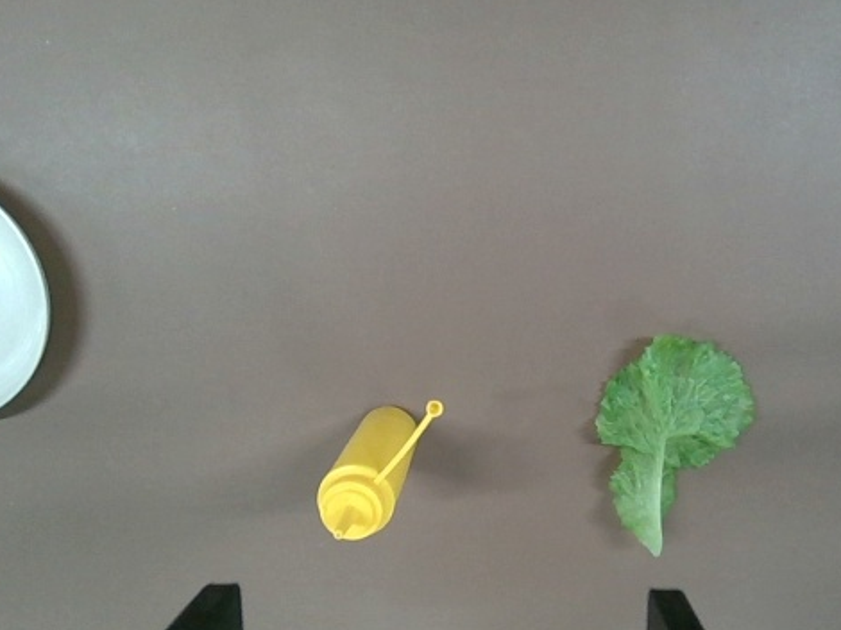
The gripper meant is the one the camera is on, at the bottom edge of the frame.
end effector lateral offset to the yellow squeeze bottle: left by 6.9 cm
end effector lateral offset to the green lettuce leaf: right by 15.5 cm
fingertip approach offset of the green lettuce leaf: 37.3 cm
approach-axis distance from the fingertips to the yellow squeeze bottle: 24.7 cm
